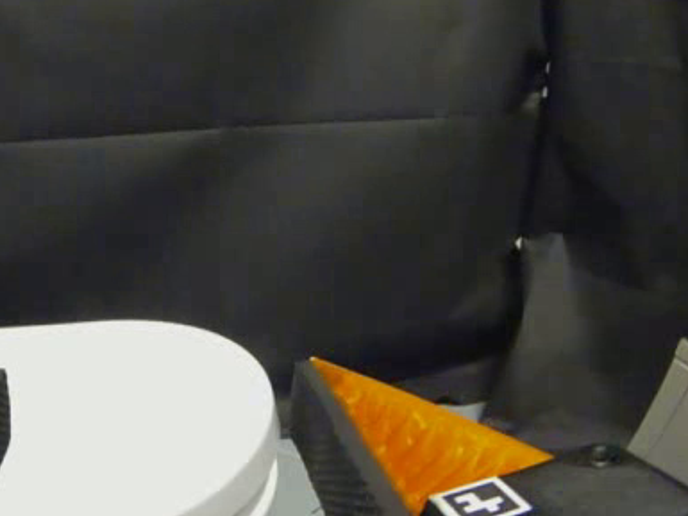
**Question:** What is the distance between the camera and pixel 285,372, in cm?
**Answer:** About 101.8 cm.

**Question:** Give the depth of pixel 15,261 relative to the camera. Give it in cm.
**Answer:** 77.9 cm, roughly.

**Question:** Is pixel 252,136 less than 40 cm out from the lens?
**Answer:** no

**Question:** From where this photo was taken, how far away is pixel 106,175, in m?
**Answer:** 0.767 m.

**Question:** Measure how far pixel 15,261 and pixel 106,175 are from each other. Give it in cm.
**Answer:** That's roughly 21.8 cm.

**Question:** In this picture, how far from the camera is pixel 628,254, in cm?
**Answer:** Roughly 89.2 cm from the viewpoint.

